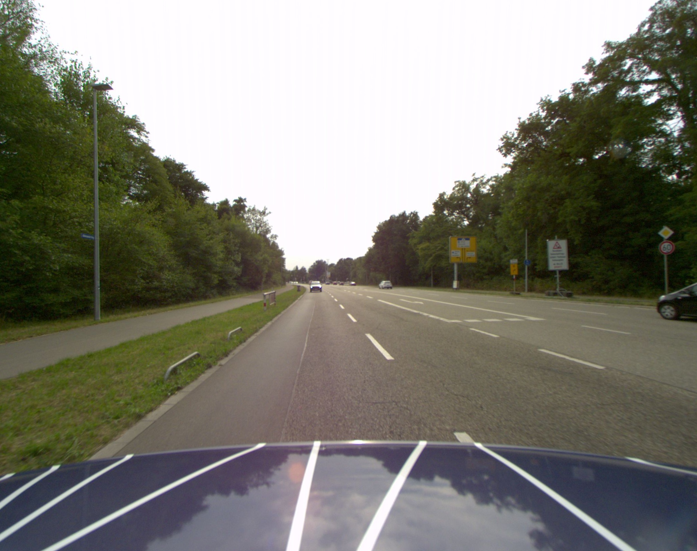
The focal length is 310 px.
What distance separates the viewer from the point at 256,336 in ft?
31.9

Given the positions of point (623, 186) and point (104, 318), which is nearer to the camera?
point (104, 318)

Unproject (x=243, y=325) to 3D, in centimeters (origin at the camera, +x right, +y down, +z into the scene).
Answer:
(-419, 197, 1192)

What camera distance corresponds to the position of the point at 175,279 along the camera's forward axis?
18.3 meters

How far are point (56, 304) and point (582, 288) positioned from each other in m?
33.4

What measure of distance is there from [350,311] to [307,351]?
31.8 ft

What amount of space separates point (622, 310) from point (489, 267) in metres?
25.6

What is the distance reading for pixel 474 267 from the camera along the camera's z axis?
140 ft

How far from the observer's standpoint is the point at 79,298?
11.2m

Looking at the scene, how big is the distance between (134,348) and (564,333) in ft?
38.5

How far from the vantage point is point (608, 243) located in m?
26.2

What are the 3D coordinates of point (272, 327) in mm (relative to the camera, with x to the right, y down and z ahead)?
(-3012, 2010, 11892)

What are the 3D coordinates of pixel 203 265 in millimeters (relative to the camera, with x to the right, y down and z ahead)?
(-12358, -795, 25358)

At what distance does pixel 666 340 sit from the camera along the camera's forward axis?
862 centimetres

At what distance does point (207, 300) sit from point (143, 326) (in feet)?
43.2

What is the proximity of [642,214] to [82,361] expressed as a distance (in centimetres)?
3268

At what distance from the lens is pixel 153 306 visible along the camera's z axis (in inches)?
627

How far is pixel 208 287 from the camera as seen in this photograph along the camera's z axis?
24.7m

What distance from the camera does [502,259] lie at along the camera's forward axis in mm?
41036

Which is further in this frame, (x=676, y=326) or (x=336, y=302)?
(x=336, y=302)

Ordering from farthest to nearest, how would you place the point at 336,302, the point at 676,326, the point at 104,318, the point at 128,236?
the point at 336,302 → the point at 128,236 → the point at 104,318 → the point at 676,326

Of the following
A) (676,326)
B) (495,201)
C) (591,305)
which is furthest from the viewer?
(495,201)

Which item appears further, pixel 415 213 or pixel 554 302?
pixel 415 213
